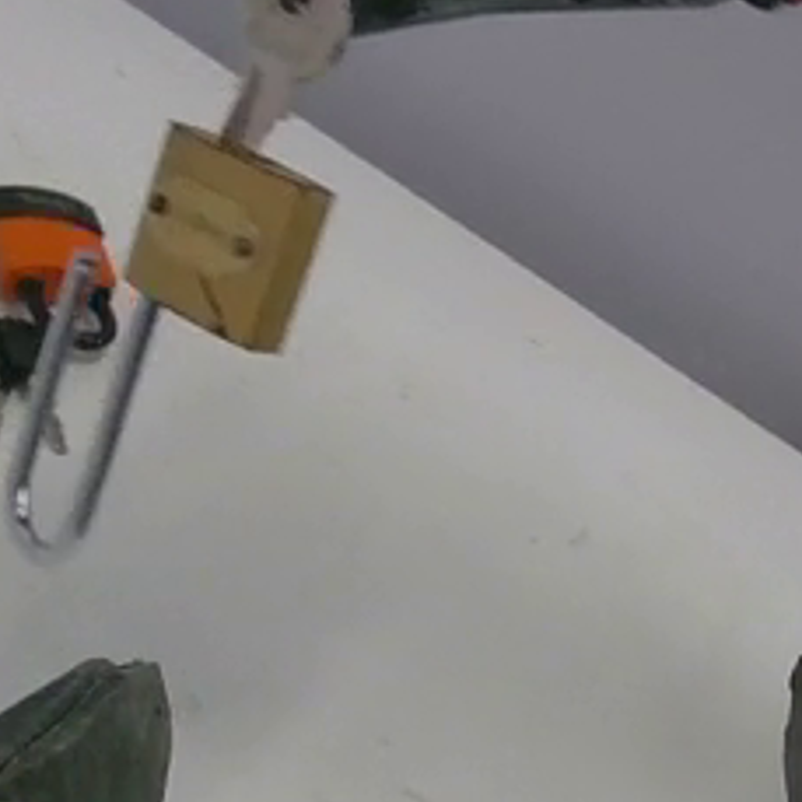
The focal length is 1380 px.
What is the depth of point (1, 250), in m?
0.478
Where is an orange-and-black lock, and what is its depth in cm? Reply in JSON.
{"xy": [33, 229], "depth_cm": 48.7}
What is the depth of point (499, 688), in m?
0.454
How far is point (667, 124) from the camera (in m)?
0.711
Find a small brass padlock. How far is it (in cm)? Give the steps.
Position in the image: (229, 232)
Endpoints: (196, 322), (254, 157)
Size in the image = √((254 - 196)² + (322 - 157)²) = 175 px
Physical size ≈ 2.6 cm
Distance = focal length · physical size / size in the image = 1380 · 2.6 / 175 = 20.5 cm
